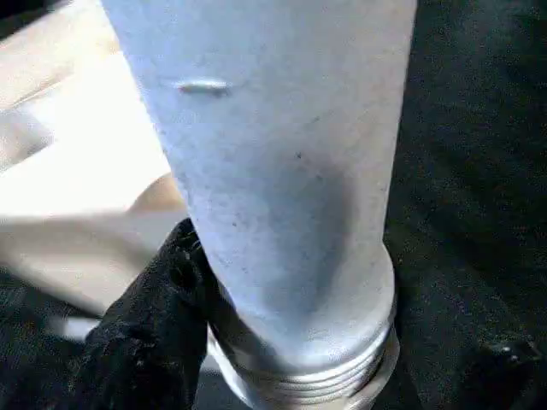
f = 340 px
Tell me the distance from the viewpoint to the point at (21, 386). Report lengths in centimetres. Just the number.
16.6
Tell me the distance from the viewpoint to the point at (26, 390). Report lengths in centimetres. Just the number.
16.4
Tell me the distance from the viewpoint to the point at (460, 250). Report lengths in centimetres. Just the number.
19.7
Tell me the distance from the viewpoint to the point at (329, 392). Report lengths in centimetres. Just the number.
8.4
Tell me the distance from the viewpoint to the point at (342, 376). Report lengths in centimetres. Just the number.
8.2
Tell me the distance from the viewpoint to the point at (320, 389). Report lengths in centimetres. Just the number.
8.3
